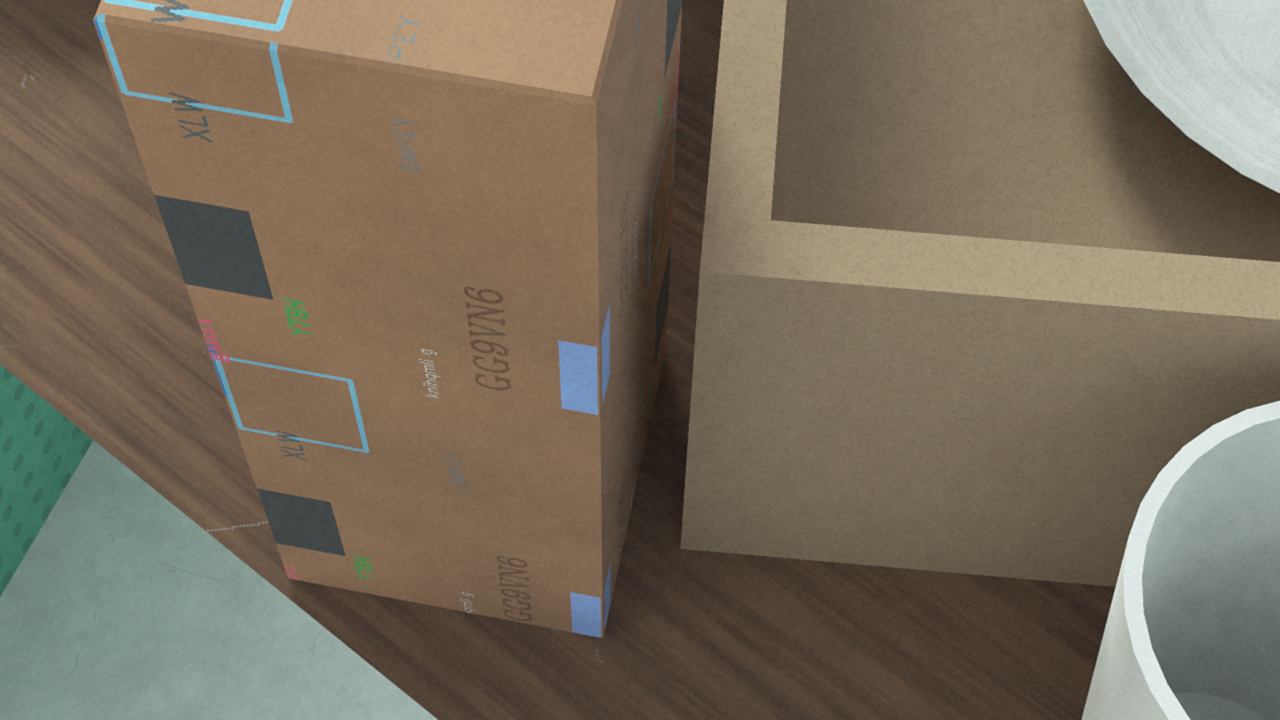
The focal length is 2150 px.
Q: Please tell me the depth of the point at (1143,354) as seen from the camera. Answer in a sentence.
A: That's 37.8cm.
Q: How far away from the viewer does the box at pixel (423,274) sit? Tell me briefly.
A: Around 33.6cm.
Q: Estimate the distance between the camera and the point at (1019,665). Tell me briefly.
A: Estimated at 46.0cm.
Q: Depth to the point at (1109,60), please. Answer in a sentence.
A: The depth is 53.2cm.
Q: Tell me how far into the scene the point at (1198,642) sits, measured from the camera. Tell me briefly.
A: Close to 43.4cm.
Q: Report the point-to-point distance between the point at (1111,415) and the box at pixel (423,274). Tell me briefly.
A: Roughly 13.9cm.
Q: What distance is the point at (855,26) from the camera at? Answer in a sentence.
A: It's 53.6cm away.
